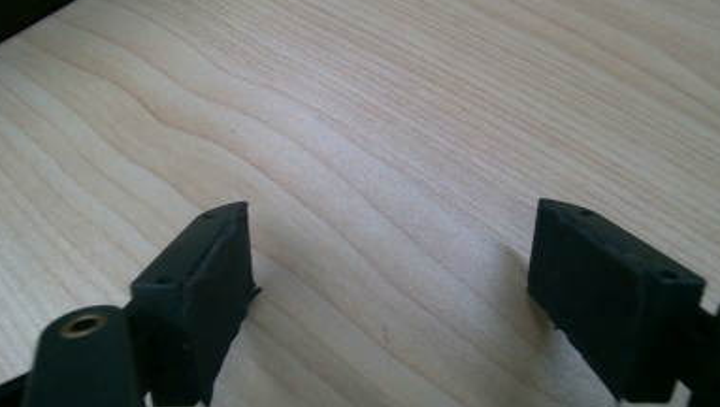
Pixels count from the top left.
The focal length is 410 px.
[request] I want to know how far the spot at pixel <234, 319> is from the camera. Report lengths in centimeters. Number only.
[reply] 7.7
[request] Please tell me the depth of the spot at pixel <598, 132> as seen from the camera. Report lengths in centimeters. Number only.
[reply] 12.5
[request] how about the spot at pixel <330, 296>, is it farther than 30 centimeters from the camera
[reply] Nope
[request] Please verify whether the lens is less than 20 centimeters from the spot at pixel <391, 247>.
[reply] Yep
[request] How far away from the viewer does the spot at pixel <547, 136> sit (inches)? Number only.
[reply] 4.9
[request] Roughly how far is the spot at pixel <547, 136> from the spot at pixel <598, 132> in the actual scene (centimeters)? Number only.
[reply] 1.6
